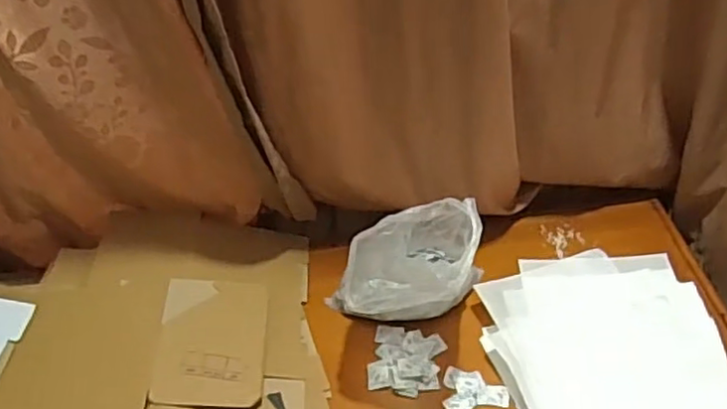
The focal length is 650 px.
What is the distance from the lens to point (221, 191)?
926 millimetres

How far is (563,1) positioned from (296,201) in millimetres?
437

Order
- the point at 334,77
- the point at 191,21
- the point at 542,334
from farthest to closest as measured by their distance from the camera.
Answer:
the point at 542,334 → the point at 334,77 → the point at 191,21

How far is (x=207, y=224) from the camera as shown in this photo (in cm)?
96.7

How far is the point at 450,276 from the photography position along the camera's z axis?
2.162 feet

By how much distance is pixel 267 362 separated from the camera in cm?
83.7

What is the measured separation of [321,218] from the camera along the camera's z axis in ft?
3.582

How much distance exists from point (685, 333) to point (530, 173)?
29.9cm

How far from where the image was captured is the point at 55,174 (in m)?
0.873

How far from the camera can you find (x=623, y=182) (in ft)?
3.180

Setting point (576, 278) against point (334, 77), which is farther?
point (576, 278)

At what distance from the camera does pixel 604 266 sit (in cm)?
92.4

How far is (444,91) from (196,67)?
29.4cm

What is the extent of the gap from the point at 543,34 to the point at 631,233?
1.255ft

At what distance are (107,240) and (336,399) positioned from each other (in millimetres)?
410

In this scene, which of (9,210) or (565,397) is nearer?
(565,397)

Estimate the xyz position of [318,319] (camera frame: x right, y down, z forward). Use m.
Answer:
(-0.064, 0.163, 0.920)

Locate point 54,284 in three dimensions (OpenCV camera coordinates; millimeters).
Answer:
(-425, 110, 888)

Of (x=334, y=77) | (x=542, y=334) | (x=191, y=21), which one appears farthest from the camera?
(x=542, y=334)

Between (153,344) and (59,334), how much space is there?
0.128 m

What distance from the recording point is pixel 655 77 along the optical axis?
916mm

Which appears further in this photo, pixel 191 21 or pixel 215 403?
pixel 215 403

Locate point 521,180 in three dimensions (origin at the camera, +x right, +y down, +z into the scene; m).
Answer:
(0.236, -0.036, 0.971)
